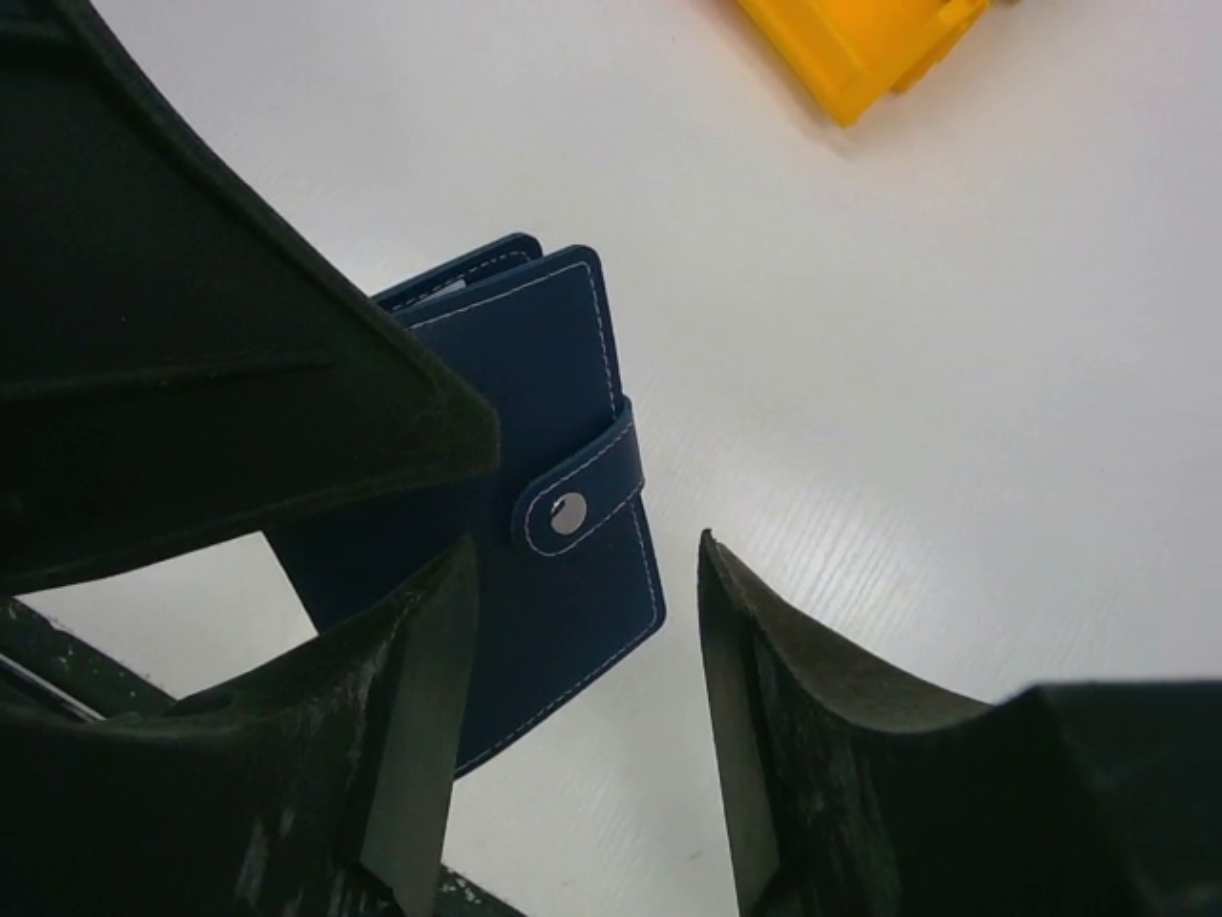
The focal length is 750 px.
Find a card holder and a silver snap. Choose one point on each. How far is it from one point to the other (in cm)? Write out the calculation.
Card holder: at (516, 319), depth ≈ 14.5 cm
Silver snap: at (569, 507), depth ≈ 16.0 cm
Offset in the image plane ≈ 3.8 cm
Depth offset = 16.0 − 14.5 = 1.5 cm
Straight-line distance = √(offset in the image plane² + depth offset²) = √(3.8² + 1.5²) = 4.1 cm
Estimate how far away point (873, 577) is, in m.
0.396
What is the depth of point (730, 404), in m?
0.400
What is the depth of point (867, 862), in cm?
5.8
